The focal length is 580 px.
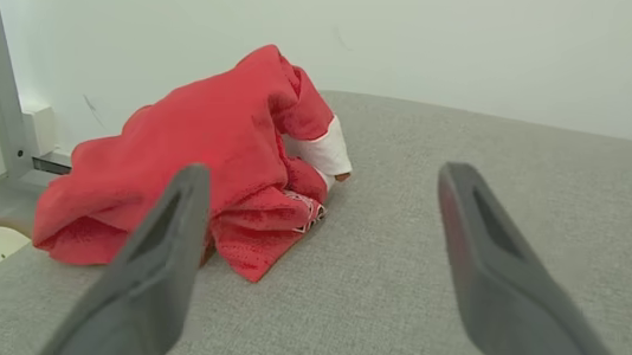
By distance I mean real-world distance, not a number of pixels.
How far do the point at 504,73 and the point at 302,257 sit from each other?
465 mm

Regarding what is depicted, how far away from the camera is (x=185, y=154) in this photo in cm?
31.2

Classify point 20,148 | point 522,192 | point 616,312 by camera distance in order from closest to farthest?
point 616,312, point 522,192, point 20,148

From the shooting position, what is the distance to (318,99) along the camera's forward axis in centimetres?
37.3

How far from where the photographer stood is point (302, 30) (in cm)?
79.8

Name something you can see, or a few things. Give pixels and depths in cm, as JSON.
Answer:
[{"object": "garment", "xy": [215, 130], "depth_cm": 31.7}]

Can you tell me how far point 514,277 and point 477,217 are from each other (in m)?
0.015

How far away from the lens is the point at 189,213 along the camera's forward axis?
96 millimetres

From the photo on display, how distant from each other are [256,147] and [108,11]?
722 mm

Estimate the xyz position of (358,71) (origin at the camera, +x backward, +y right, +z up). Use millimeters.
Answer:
(-789, 57, 146)

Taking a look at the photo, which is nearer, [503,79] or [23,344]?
[23,344]

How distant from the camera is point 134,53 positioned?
0.937 metres

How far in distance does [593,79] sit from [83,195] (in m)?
0.592

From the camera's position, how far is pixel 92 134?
3.440 ft

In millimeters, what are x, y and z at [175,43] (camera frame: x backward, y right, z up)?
(-895, -221, 211)

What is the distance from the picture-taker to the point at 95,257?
353mm

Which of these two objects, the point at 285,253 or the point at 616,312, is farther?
the point at 285,253

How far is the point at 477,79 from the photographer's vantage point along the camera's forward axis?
0.727 metres
